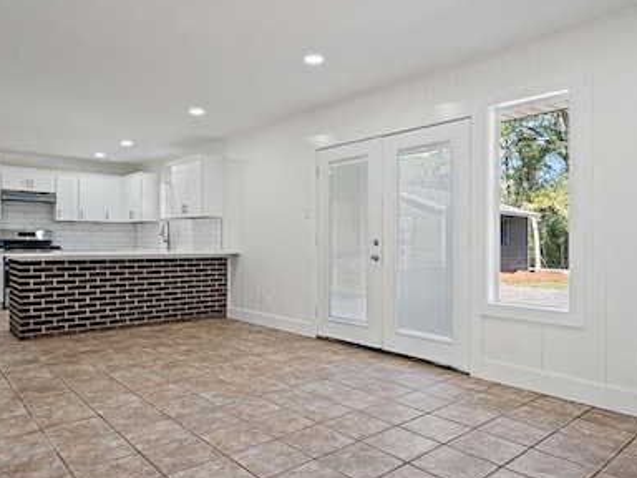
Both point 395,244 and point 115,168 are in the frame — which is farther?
point 115,168

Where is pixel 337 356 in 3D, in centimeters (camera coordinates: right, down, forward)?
(17, 109, 447)

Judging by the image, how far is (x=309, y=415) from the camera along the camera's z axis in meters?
2.89

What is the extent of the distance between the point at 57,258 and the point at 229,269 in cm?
227

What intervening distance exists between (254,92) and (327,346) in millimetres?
2671

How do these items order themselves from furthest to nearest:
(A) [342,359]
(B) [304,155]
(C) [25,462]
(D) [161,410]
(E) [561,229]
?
(B) [304,155]
(A) [342,359]
(E) [561,229]
(D) [161,410]
(C) [25,462]

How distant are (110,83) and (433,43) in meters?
2.98

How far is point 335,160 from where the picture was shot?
5.09 metres

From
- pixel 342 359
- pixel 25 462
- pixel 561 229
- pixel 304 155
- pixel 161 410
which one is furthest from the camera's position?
pixel 304 155

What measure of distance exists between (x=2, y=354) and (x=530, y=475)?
442cm

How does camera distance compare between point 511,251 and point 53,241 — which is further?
point 53,241

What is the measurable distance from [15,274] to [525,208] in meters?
5.27

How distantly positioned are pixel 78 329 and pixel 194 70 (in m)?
3.26

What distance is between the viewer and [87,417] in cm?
279

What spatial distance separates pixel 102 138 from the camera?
6.79m

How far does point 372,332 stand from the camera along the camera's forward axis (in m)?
4.71

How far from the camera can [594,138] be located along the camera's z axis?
3231 millimetres

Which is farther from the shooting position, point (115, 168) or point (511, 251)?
point (115, 168)

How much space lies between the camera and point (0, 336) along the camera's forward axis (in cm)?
513

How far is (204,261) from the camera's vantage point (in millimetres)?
6566

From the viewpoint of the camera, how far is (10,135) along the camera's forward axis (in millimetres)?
6508

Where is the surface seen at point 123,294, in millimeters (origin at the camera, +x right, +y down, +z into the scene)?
(-2408, 684, 5777)

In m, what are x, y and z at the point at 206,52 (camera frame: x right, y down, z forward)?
(-0.89, -1.48, 3.74)
